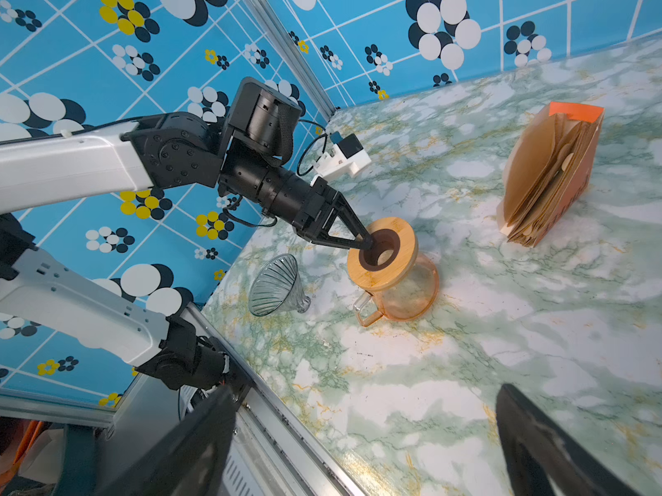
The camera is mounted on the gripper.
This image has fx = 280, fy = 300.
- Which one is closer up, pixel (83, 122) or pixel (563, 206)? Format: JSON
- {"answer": "pixel (563, 206)"}
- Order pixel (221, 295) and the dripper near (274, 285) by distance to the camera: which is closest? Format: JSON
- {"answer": "dripper near (274, 285)"}
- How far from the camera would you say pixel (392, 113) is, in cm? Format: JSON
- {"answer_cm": 69.8}
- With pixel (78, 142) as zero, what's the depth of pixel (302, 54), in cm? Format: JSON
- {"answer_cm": 56.4}
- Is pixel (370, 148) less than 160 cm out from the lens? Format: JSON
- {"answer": true}
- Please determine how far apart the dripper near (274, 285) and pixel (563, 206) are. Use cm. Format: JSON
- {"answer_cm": 49.3}
